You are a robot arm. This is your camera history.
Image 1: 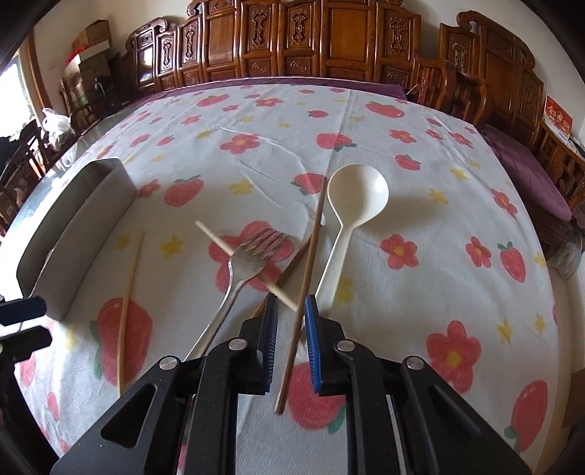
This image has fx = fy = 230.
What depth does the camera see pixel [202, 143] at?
Estimated at 29.1 centimetres.

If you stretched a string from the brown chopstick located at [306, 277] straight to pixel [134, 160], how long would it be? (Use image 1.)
35.0 centimetres

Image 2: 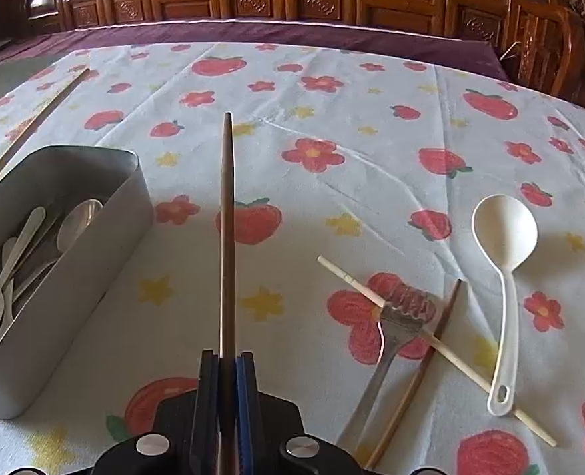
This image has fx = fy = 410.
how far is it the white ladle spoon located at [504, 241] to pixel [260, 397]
Around 25.0 centimetres.

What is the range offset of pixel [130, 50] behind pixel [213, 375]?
54.8 centimetres.

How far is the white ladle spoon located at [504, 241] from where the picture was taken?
Roughly 27.9 centimetres.

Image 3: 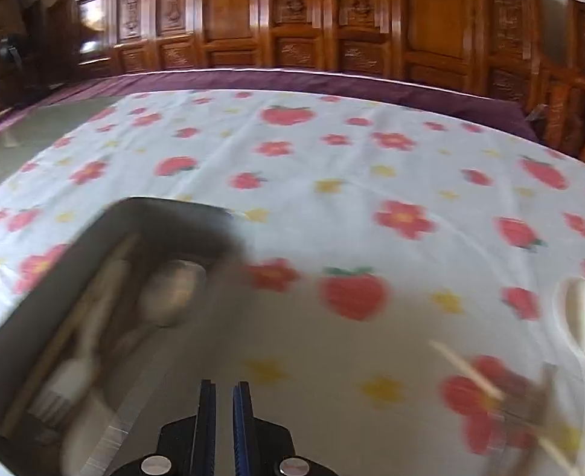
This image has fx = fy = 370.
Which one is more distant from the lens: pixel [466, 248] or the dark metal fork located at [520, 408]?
Pixel [466, 248] is the farther one.

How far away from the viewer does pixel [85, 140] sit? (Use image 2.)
The depth is 41.2 centimetres.

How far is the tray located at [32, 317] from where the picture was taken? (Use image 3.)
It's roughly 20.0 centimetres from the lens.

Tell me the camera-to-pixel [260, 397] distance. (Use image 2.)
Somewhere near 9.7 centimetres.

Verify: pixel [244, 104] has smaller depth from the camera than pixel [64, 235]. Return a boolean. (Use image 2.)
false

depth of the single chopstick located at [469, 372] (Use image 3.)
Maybe 21.3 centimetres.

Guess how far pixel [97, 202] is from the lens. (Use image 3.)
Its depth is about 37.4 centimetres.

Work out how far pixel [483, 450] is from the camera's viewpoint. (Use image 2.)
About 18.4 centimetres.

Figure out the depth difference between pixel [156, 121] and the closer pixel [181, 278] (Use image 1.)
It's 22.7 centimetres farther away.

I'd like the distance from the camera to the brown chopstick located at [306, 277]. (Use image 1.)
16.2 centimetres from the camera.

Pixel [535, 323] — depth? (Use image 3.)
It's about 24.3 centimetres away.

